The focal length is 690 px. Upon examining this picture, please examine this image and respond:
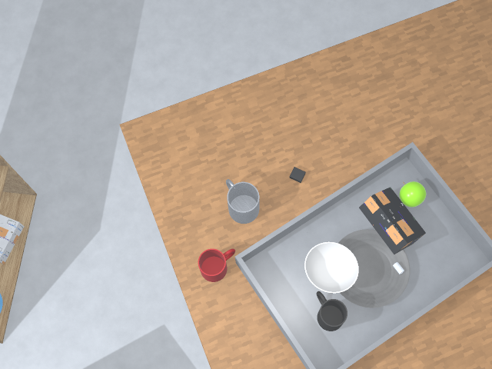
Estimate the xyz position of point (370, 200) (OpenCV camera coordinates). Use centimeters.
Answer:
(34.0, 4.3, 188.6)

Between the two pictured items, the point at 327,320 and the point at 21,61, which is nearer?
the point at 327,320

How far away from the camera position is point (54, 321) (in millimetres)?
2521

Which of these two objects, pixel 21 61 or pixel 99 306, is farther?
pixel 21 61

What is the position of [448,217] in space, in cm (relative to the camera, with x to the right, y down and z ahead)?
(57.3, 9.2, 196.2)

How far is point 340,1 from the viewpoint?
2951mm

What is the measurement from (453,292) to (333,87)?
704 mm

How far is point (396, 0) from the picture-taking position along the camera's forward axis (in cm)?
294.9

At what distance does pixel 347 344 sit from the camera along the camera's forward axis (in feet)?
6.069

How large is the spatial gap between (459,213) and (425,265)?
172 mm

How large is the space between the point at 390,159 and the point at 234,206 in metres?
0.461

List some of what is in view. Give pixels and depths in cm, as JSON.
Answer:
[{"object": "mug", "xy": [214, 264], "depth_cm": 192.7}]

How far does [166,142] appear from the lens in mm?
2056

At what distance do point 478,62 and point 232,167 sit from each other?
0.825m

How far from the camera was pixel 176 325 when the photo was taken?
2.509 meters

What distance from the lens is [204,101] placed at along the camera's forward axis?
209.8cm

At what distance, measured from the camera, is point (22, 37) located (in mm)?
2920

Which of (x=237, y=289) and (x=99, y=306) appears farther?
(x=99, y=306)
